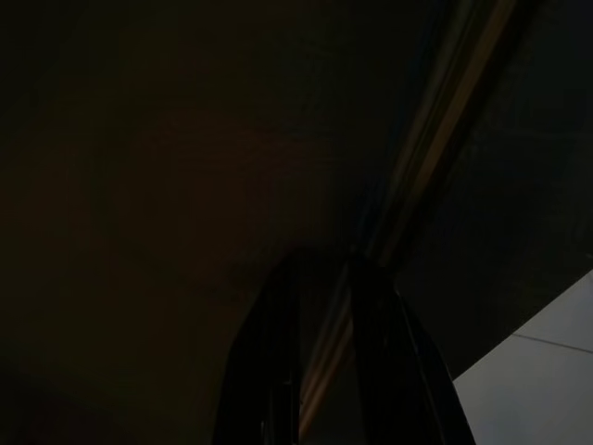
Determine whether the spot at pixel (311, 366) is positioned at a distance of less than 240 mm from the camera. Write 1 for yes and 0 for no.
1

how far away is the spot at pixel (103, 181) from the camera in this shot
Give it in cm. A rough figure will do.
Maybe 11 cm.

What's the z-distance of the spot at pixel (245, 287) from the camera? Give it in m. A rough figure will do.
The spot at pixel (245, 287) sits about 0.12 m away.

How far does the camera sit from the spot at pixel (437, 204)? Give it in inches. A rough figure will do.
Close to 4 in.

